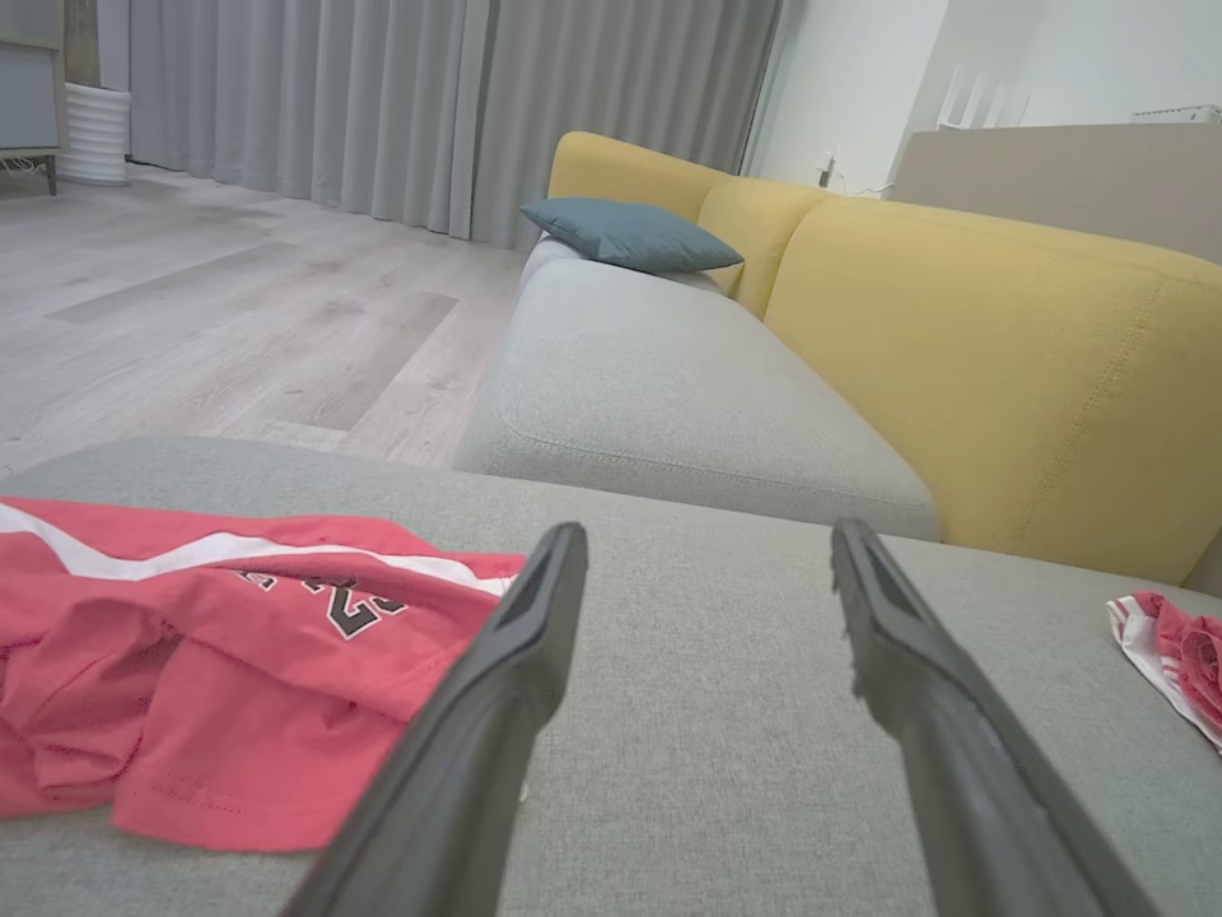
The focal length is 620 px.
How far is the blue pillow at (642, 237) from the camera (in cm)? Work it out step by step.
Real size ≈ 63.5 cm
Endpoints: (524, 213), (741, 257)
Apparent size = √((741 − 524)² + (257 − 213)²) = 221 px
Distance = focal length × real size / apparent size = 620 × 63.5 / 221 = 178.1 cm
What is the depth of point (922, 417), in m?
0.898
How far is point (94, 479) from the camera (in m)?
0.338
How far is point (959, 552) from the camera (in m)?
0.542
